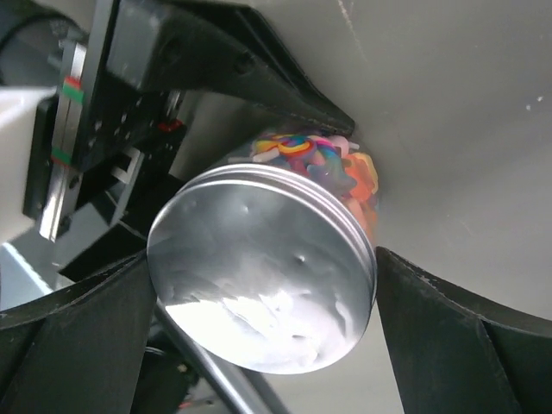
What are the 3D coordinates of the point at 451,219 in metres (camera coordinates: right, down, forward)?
(0.097, 0.005, 0.186)

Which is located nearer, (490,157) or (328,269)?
(328,269)

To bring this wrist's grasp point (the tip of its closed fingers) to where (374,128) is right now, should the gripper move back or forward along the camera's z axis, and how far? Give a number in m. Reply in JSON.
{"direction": "forward", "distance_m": 0.029}

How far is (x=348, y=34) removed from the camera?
0.162 m

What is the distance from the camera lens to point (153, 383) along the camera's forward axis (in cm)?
26.6

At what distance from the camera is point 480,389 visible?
0.072 m

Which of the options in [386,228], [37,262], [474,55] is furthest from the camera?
[37,262]

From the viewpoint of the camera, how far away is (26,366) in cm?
6.6

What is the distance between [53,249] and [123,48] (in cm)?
27.5

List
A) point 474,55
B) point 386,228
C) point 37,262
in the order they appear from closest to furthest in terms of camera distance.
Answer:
1. point 474,55
2. point 386,228
3. point 37,262

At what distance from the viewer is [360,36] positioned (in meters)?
0.161

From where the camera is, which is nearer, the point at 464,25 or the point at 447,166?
the point at 464,25

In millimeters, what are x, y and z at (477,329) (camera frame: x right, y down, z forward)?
(44, 26, 74)

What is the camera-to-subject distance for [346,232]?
99mm

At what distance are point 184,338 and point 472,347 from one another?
27.0 cm

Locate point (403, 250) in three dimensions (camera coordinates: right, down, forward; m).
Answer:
(0.076, 0.024, 0.203)

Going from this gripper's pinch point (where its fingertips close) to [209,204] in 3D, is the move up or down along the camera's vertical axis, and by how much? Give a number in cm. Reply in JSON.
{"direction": "up", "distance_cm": 2.2}

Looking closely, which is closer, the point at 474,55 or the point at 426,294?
the point at 426,294

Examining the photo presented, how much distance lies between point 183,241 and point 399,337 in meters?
0.082

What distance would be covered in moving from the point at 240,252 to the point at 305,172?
0.042m

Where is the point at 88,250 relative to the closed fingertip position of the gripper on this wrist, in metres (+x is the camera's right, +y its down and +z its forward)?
(-0.081, -0.002, 0.002)

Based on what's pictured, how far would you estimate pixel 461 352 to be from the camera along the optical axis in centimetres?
8.0

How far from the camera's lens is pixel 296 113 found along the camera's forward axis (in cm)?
14.3

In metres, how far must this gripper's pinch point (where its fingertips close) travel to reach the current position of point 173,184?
0.092

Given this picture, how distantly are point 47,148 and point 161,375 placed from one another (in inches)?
8.88

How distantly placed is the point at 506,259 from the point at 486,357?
0.143 meters

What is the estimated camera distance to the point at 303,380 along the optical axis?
0.281 metres
